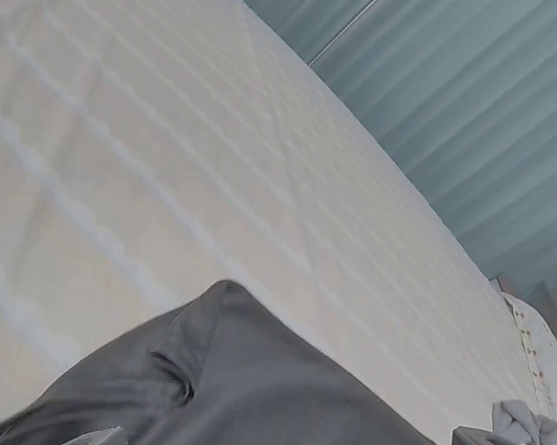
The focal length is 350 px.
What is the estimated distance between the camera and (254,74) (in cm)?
65.9

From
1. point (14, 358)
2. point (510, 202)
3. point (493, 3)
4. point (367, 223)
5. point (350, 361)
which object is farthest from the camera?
point (510, 202)

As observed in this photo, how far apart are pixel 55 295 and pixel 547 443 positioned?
0.720 meters

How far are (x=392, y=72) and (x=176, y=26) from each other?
1.021 metres

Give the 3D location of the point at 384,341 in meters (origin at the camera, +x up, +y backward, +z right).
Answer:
(-0.138, -0.389, 0.125)

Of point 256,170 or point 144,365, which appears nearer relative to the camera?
point 144,365

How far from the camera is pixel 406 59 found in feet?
4.205

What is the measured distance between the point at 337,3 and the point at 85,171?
135.6cm

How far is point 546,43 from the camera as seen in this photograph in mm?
1083

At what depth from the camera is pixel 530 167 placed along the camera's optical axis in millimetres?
1295

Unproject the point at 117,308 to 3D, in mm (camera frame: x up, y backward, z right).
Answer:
(-50, -197, -97)

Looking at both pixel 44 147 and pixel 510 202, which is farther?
pixel 510 202

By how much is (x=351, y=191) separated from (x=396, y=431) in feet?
1.381

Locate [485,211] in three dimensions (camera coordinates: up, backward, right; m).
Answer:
(0.063, -1.435, 0.915)

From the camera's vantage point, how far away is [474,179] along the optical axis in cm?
139.2

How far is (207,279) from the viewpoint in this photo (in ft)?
0.859

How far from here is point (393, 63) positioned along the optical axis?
1.300m

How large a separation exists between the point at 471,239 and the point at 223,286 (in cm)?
156.1

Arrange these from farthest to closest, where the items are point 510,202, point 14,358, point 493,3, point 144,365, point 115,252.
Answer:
point 510,202 → point 493,3 → point 115,252 → point 144,365 → point 14,358

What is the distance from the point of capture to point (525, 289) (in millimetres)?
1529

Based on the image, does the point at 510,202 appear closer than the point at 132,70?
No

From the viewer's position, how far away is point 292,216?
1.355 ft

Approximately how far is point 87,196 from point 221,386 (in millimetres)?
158
